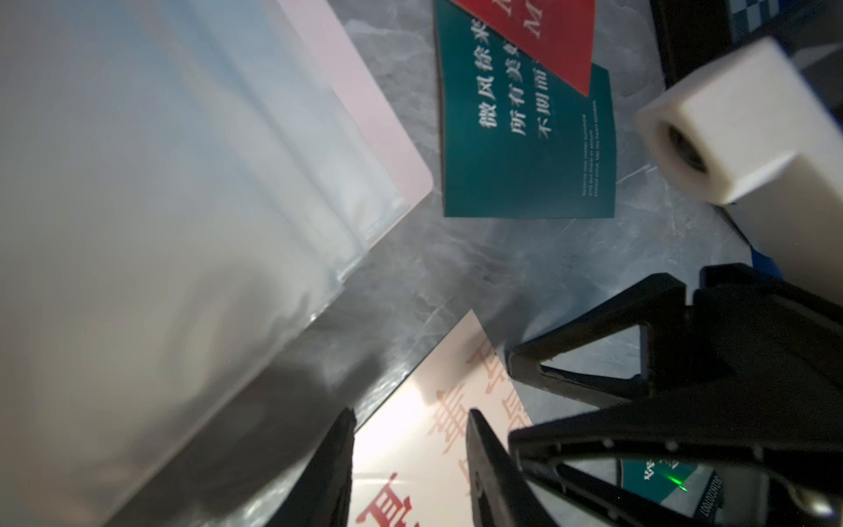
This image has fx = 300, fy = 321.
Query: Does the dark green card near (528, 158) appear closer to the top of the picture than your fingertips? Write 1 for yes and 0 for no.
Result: 1
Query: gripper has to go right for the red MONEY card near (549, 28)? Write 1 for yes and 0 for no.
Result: 1
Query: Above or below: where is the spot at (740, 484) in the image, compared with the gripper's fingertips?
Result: below
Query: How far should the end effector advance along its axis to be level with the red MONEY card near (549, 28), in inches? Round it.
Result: 5 in
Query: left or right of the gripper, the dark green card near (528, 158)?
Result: right
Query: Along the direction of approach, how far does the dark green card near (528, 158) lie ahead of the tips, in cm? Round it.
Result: 10 cm
